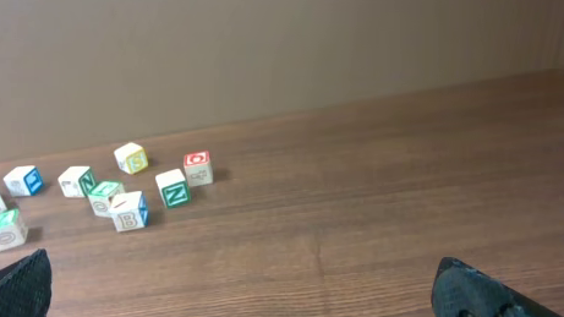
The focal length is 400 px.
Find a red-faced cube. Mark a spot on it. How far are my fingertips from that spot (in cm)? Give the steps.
Where the fingertips would meet: pixel (241, 277), depth ≈ 9.5 cm
Red-faced cube: pixel (198, 168), depth ≈ 47.7 cm
Forward = object depth − fingertip depth = 47.7 − 9.5 = 38.2 cm
Right of the fingertips ≈ -5.1 cm
Down from the fingertips ≈ 1.0 cm
Straight-line distance = √(forward² + right² + down²) = √(38.2² + (-5.1)² + 1.0²) = 38.6 cm
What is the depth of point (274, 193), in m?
0.443
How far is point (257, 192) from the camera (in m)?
0.451
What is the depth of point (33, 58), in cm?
57.9
